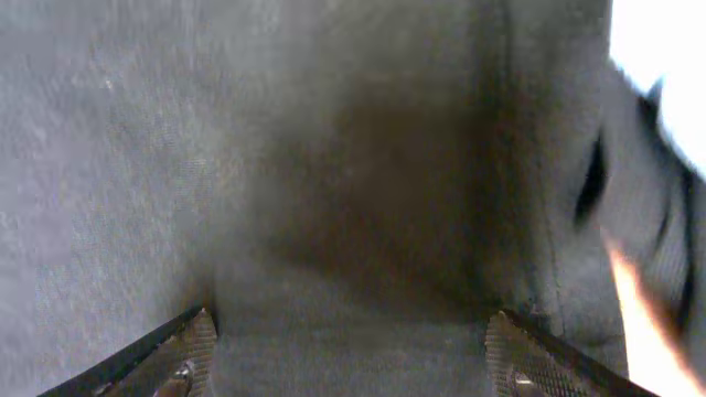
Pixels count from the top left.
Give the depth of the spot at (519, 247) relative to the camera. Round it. 0.09 m
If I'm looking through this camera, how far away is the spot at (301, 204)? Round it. 0.09 m
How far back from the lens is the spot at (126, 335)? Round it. 0.11 m
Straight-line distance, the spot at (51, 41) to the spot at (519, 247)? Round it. 0.13 m
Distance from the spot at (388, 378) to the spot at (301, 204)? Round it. 0.05 m
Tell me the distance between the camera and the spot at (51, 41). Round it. 0.09 m
